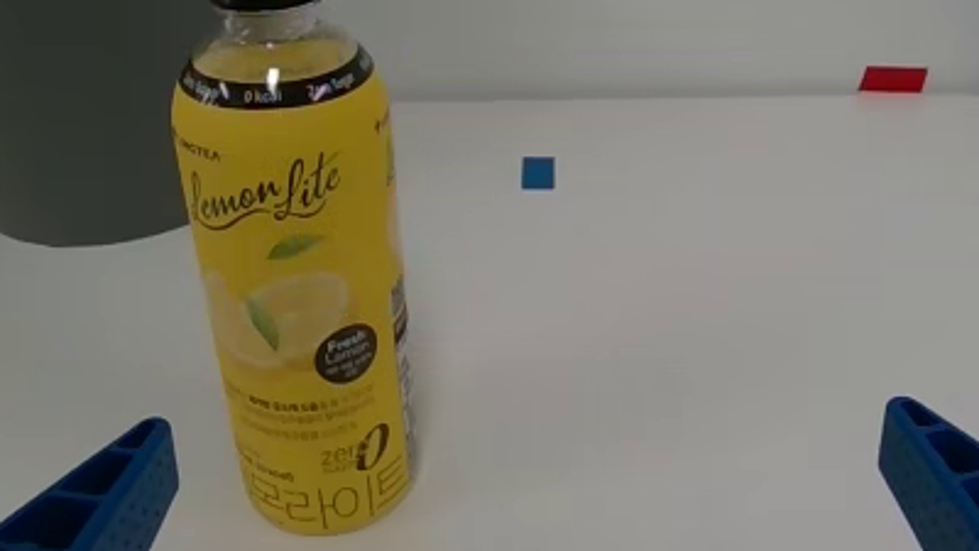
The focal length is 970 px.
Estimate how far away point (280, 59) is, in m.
0.261
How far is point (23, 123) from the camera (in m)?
0.452
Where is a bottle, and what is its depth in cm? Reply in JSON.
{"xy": [287, 153], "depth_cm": 25.9}
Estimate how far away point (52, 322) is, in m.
0.436
